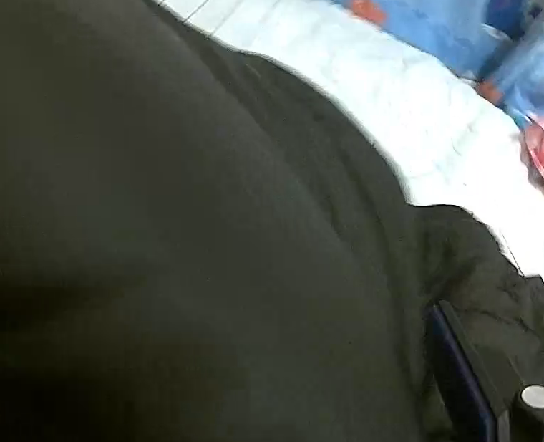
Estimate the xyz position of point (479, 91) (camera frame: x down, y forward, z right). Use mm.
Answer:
(-340, 1024, 539)

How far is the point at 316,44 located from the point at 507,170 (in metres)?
0.42

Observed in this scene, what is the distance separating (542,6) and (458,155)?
656 mm

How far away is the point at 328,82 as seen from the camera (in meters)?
0.67

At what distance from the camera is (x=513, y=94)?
0.97 m

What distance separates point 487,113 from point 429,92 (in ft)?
0.52

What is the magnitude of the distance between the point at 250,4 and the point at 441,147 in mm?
426

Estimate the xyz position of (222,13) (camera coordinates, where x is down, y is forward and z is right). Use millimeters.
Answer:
(-344, 676, -89)

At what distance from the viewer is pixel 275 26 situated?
719 millimetres

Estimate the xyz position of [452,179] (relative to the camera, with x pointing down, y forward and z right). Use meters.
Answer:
(-0.058, 0.585, 0.255)

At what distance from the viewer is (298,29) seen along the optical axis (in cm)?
75.1

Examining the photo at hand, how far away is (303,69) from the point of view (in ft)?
2.17

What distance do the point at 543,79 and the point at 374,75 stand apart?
22.07 inches

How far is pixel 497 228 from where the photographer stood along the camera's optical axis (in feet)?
1.75

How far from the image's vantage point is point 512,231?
0.55 metres

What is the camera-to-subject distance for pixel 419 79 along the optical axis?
81.2cm

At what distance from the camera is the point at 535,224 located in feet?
1.99
